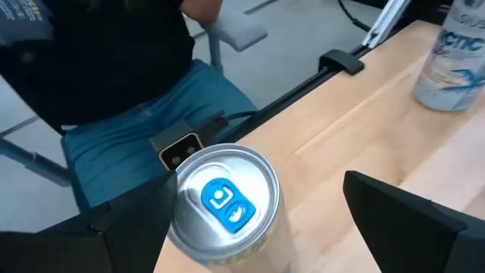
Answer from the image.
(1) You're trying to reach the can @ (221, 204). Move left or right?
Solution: left
